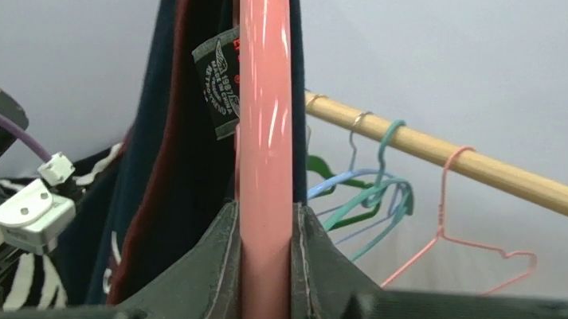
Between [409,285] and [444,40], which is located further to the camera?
[409,285]

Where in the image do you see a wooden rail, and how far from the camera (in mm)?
(540, 188), 500 mm

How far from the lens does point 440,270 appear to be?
2.837 feet

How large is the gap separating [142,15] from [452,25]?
0.600 meters

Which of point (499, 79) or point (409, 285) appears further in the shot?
point (409, 285)

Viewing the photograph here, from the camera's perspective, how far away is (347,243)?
97.1 cm

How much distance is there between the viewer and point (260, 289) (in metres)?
0.114

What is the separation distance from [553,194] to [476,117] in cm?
33.0

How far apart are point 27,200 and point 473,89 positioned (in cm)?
65.9

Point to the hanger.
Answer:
[262, 50]

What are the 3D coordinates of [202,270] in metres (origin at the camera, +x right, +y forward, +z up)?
(-0.015, 0.093, -0.020)

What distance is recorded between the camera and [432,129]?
851 mm

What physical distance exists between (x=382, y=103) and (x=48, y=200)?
0.639 meters

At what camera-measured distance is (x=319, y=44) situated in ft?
3.154

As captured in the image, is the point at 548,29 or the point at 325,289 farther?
the point at 548,29

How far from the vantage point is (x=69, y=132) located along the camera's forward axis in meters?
1.000

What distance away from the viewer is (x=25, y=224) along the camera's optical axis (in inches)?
14.37

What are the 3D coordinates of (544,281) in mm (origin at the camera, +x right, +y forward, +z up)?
(383, 767, -179)

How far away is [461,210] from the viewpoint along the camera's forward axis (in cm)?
83.1
